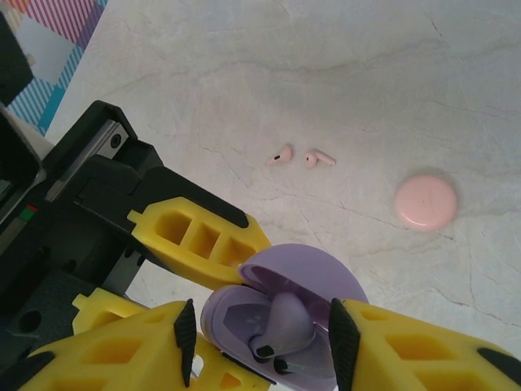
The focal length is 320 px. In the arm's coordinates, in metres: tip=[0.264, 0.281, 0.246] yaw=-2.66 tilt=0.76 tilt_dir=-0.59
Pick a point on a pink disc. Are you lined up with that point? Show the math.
Pink disc: pixel (426, 201)
Spot straight below the gripper: (267, 314)
Gap right in the image ~ 0.056 m
Gap up in the image ~ 0.062 m
Image right, in the arm's axes = (cos(yaw), sin(yaw)) = (cos(-2.66), sin(-2.66)) = (-0.886, -0.463)
Image up, in the arm's axes = (-sin(yaw), cos(yaw)) = (0.463, -0.886)
Move = gap right * image right + gap up * image up = 0.056 * (-0.886, -0.463) + 0.062 * (0.463, -0.886) = (-0.021, -0.081) m
Target = tip + move = (0.264, 0.281) + (-0.021, -0.081) = (0.243, 0.200) m
Length of the move = sqrt((-0.021)**2 + (-0.081)**2) = 0.084 m
Lined up (within 0.02 m)? 0.084 >= 0.02, so no
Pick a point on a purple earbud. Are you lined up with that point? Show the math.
Purple earbud: pixel (290, 327)
Spot straight below the gripper: (267, 314)
Gap right in the image ~ 0.008 m
Gap up in the image ~ -0.003 m
Image right, in the arm's axes = (cos(yaw), sin(yaw)) = (cos(-2.66), sin(-2.66)) = (-0.886, -0.463)
Image up, in the arm's axes = (-sin(yaw), cos(yaw)) = (0.463, -0.886)
Move = gap right * image right + gap up * image up = 0.008 * (-0.886, -0.463) + (-0.003) * (0.463, -0.886) = (-0.008, -0.001) m
Target = tip + move = (0.264, 0.281) + (-0.008, -0.001) = (0.256, 0.280) m
Length of the move = sqrt((-0.008)**2 + (-0.001)**2) = 0.008 m
Lined up (within 0.02 m)? 0.008 < 0.02, so yes
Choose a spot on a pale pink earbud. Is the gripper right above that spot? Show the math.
Pale pink earbud: pixel (312, 156)
Spot straight below the gripper: (267, 314)
Gap right in the image ~ -0.043 m, ignoring height (the point only appears right of the landing spot because of the viewpoint)
Gap up in the image ~ 0.119 m
Image right, in the arm's axes = (cos(yaw), sin(yaw)) = (cos(-2.66), sin(-2.66)) = (-0.886, -0.463)
Image up, in the arm's axes = (-sin(yaw), cos(yaw)) = (0.463, -0.886)
Move = gap right * image right + gap up * image up = -0.043 * (-0.886, -0.463) + 0.119 * (0.463, -0.886) = (0.093, -0.086) m
Target = tip + move = (0.264, 0.281) + (0.093, -0.086) = (0.357, 0.195) m
Length of the move = sqrt(0.093**2 + (-0.086)**2) = 0.127 m
Lined up (within 0.02 m)? 0.127 >= 0.02, so no
